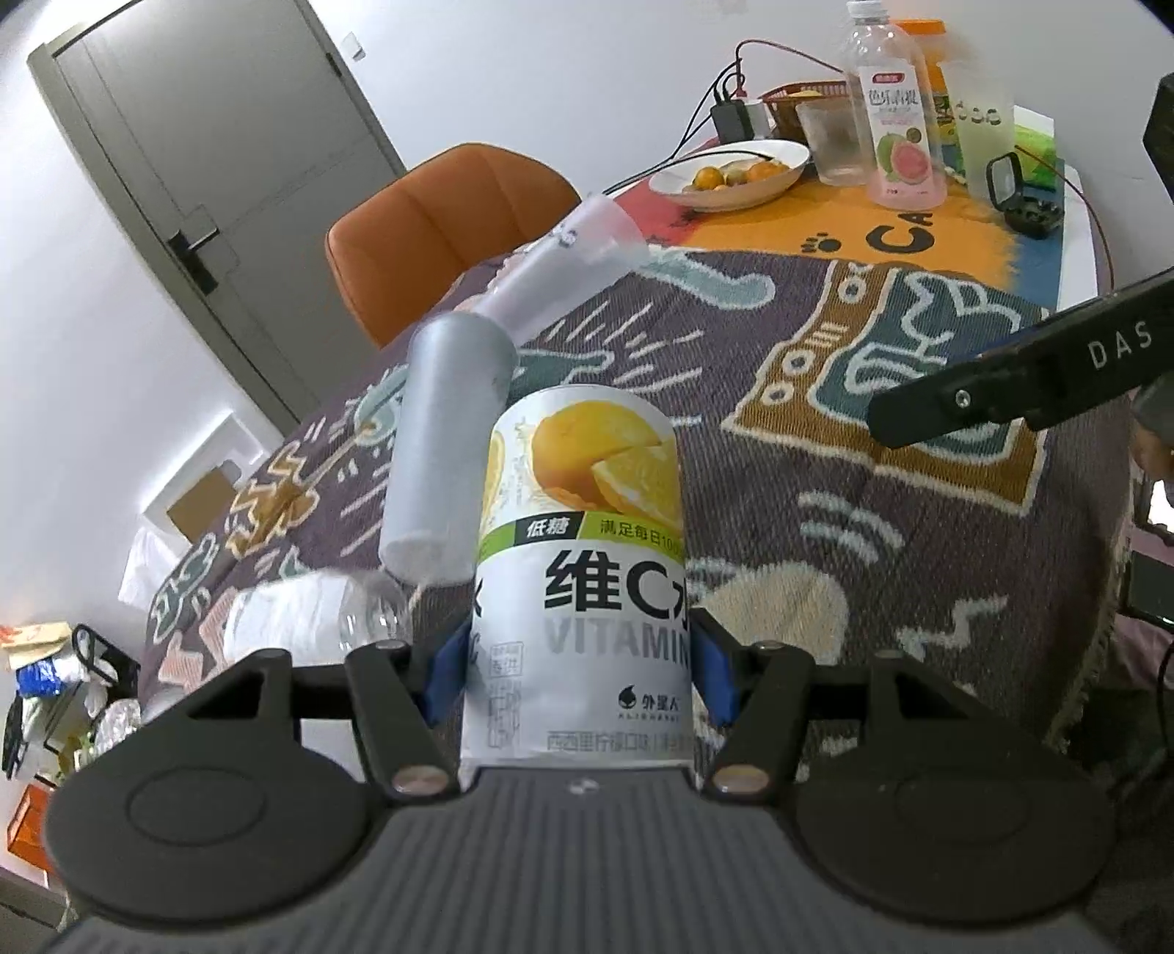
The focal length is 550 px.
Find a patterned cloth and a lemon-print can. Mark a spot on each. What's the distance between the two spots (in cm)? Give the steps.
Patterned cloth: at (963, 551), depth: about 19.8 cm
Lemon-print can: at (580, 667), depth: about 11.3 cm
Offset across the image: about 16.9 cm
Depth offset = 19.8 - 11.3 = 8.5 cm
Distance = sqrt(offset across the image^2 + depth offset^2) = sqrt(16.9^2 + 8.5^2) = 18.9 cm
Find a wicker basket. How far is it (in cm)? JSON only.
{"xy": [780, 100], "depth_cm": 58.7}
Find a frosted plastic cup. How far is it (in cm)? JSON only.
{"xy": [829, 120], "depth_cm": 43.8}
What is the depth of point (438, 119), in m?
1.259
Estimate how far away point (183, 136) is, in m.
1.017
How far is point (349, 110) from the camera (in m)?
1.343
